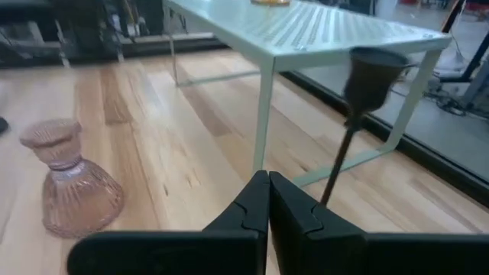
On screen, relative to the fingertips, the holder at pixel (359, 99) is higher.
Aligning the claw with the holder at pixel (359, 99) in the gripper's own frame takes 5 centimeters to the right and 3 centimeters up.
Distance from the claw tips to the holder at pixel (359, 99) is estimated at 8 centimeters.
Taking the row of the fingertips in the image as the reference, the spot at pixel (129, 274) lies below it.
